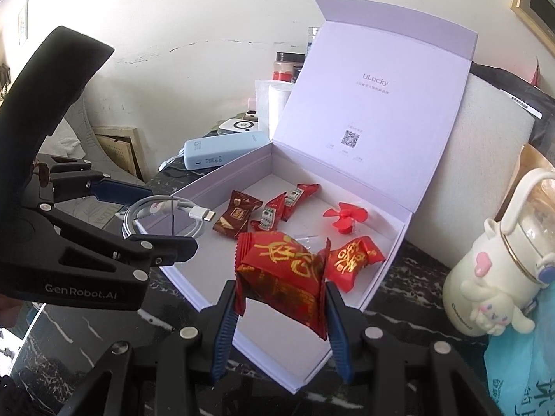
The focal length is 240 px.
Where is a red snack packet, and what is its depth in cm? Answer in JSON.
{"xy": [277, 273], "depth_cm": 9.7}
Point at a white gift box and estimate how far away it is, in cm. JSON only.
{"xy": [368, 119], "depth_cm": 26.2}
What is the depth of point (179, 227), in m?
0.195
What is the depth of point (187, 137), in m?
0.681
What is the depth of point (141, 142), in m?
0.764
